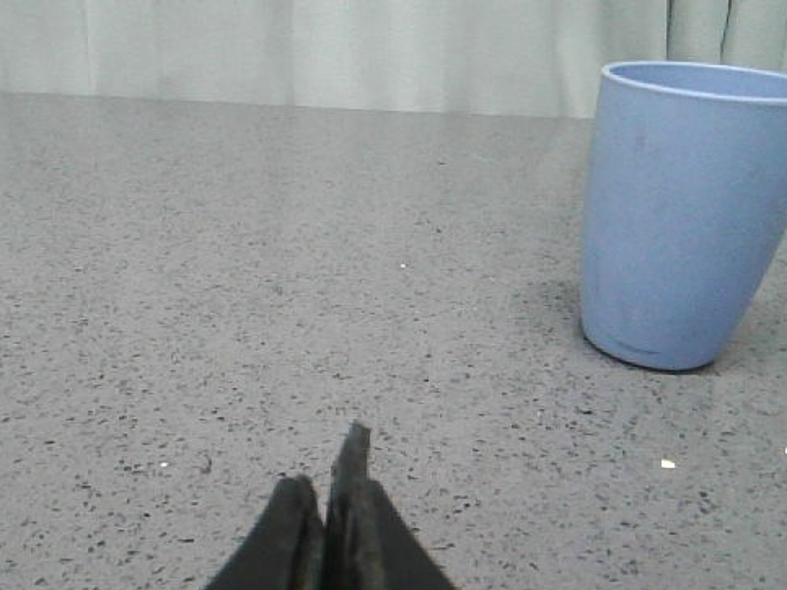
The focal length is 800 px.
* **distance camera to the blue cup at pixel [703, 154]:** 26.4 cm
